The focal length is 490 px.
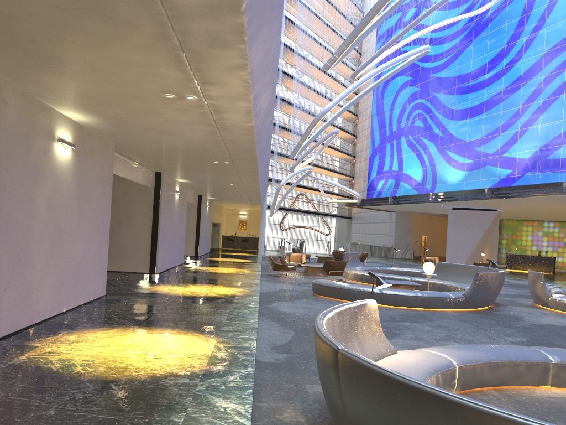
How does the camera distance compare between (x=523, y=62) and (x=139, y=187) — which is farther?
(x=523, y=62)

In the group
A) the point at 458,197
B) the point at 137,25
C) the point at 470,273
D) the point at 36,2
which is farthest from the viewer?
the point at 458,197

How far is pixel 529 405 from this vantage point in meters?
5.19

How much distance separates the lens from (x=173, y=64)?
540 centimetres

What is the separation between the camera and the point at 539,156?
25.7m

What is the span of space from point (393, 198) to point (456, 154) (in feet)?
18.8

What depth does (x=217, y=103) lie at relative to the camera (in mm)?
6999

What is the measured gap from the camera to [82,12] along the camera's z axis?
165 inches

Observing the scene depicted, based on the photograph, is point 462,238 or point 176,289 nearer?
point 176,289

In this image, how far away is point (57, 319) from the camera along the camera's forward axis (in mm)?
8191

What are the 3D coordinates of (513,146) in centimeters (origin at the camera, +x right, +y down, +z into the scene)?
(1288, -460, 2740)

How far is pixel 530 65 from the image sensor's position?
2656 centimetres

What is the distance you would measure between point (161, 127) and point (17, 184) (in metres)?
2.84

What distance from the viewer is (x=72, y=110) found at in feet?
26.3

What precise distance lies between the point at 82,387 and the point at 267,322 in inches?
173

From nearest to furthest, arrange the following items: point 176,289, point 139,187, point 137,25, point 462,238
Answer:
point 137,25, point 176,289, point 139,187, point 462,238

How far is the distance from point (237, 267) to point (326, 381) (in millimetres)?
18565

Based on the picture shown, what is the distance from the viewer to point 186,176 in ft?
57.5

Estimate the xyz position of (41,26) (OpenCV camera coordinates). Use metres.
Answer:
(-2.24, -1.88, 4.54)

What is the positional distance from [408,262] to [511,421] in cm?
3425

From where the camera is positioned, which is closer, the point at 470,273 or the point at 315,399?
the point at 315,399

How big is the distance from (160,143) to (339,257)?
16925 millimetres

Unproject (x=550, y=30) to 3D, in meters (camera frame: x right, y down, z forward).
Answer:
(13.92, -10.34, 25.47)
